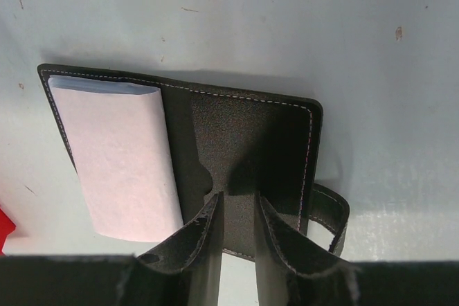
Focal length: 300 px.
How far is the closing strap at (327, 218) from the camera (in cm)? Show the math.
Actual size ≈ 1.8 cm
Edges: (309, 216), (346, 222)
Apparent size = √((346 − 309)² + (222 − 216)²) = 37 px
Depth = focal length × actual size ÷ apparent size = 300 × 1.8 ÷ 37 = 14.6 cm
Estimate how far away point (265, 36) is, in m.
0.111
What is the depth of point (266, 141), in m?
0.130
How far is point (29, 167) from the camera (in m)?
0.245
